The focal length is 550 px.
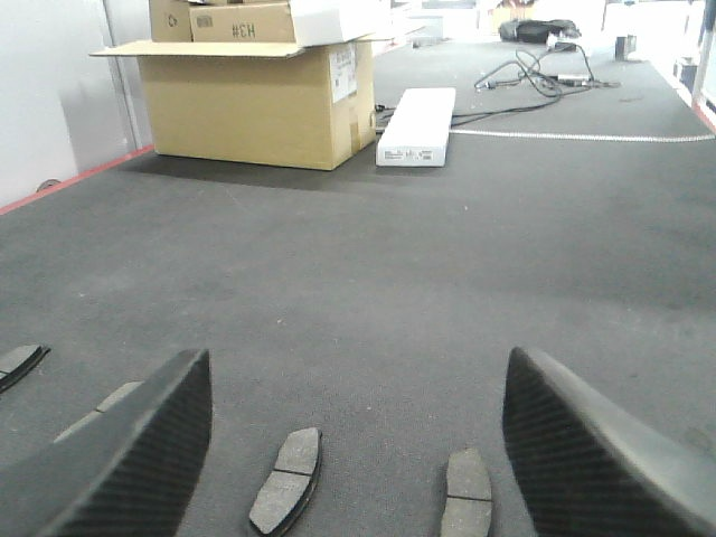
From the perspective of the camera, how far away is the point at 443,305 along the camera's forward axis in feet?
2.170

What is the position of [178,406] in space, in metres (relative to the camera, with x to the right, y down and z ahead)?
(-0.035, 0.030, 0.108)

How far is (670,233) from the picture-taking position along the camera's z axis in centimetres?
81.2

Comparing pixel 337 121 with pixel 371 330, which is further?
pixel 337 121

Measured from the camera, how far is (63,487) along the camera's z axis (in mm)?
73

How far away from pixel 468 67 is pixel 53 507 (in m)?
2.507

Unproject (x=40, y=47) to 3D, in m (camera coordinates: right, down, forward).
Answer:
(-0.638, -0.410, 1.121)

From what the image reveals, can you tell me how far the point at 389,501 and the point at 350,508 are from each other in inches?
1.17

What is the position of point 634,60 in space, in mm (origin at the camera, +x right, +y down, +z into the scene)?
(1096, -752, 2204)

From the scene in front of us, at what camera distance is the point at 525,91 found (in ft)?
5.894

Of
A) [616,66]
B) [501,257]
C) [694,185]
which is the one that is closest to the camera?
[501,257]

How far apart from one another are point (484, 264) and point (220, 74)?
70.2cm

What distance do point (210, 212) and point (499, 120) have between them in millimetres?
850

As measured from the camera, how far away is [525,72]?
1977mm

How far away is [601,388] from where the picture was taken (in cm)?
51.9

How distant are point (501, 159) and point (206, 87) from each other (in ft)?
2.085

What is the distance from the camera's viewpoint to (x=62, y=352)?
2.000 feet

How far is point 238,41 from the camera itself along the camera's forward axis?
3.672 ft

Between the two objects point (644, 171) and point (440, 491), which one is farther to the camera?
point (644, 171)

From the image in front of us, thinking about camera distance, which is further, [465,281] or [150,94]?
[150,94]

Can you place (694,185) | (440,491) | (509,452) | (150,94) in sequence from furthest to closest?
(150,94) → (694,185) → (440,491) → (509,452)

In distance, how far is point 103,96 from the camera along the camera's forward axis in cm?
128.9
